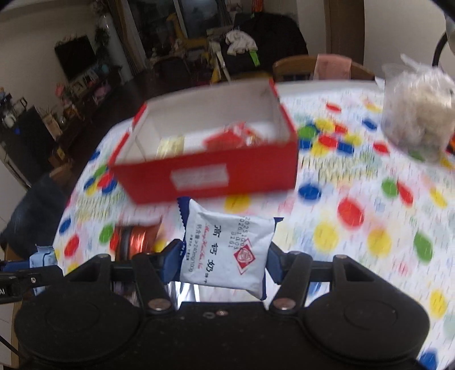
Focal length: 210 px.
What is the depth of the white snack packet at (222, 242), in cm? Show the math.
Real size ≈ 4.6 cm
Edges: (213, 286), (229, 214)
Size in the image = √((229 − 213)² + (286 − 214)²) = 74 px
Distance from the camera = focal length × real size / size in the image = 210 × 4.6 / 74 = 13.1 cm
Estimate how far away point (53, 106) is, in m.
2.072
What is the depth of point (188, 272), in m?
0.124
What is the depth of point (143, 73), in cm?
384.9
